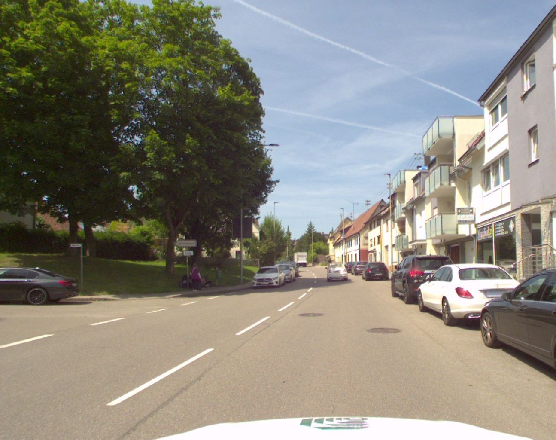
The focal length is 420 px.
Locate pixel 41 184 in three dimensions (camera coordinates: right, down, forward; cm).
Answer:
(-1212, -169, 2367)

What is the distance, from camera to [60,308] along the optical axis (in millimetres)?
16513

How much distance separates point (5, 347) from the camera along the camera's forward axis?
28.1ft

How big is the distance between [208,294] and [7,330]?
1304cm

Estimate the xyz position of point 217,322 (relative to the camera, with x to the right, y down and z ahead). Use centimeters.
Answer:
(-155, 273, 1123)

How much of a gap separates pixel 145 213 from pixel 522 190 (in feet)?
65.1

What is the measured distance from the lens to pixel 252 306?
50.4 feet

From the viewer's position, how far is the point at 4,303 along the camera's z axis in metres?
18.3

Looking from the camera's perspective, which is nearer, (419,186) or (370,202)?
(419,186)

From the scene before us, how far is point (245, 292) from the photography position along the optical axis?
81.1 ft

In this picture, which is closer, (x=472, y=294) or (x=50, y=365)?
(x=50, y=365)

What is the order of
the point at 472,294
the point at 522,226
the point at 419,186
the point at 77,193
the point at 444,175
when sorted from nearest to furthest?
the point at 472,294 → the point at 522,226 → the point at 444,175 → the point at 77,193 → the point at 419,186

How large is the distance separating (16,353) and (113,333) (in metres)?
2.30

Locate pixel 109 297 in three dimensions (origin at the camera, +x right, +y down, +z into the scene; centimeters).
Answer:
(-785, 373, 2069)

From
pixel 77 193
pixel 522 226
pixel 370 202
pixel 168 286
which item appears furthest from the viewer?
pixel 370 202

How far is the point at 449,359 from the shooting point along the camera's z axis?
20.0 ft

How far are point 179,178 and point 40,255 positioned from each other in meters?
9.54

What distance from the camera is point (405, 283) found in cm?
1449

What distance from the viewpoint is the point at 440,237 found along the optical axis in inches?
946

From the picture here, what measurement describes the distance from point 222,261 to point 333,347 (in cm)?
3478

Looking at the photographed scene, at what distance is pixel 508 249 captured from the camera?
734 inches

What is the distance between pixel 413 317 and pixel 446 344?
3.96 m

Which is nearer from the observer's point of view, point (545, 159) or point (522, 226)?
point (545, 159)
